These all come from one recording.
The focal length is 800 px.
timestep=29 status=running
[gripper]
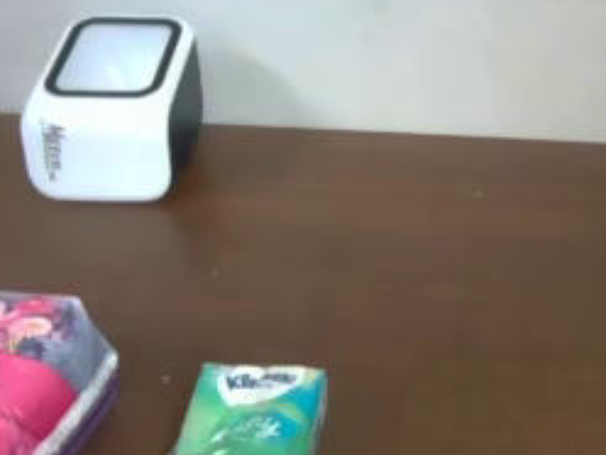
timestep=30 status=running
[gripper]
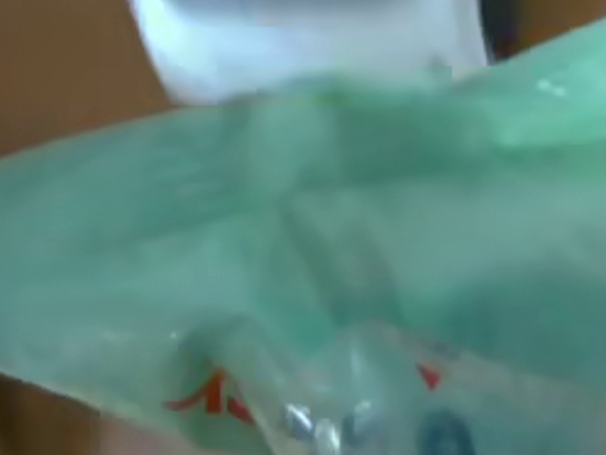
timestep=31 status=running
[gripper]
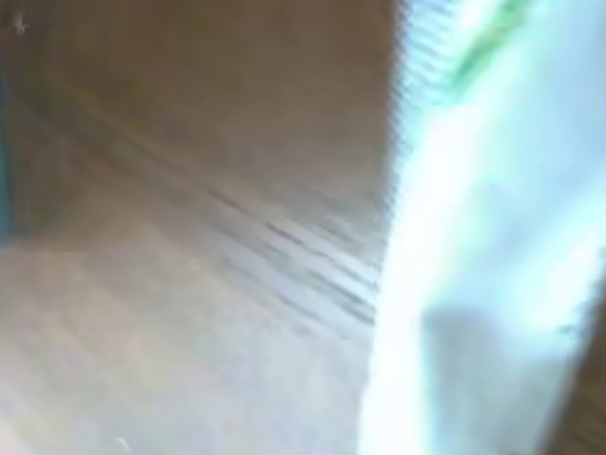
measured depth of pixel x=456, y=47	10.7 centimeters
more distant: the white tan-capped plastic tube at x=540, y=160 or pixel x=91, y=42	Pixel x=91, y=42
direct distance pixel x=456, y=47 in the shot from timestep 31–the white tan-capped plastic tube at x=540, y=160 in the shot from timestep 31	2.2 centimeters
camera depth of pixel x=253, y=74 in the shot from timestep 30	19.9 centimeters
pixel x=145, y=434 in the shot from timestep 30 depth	28.2 centimeters
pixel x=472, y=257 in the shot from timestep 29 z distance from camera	46.0 centimeters
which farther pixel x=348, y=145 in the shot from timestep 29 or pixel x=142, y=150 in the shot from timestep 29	Pixel x=348, y=145 in the shot from timestep 29
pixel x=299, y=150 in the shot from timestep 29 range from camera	60.9 centimeters
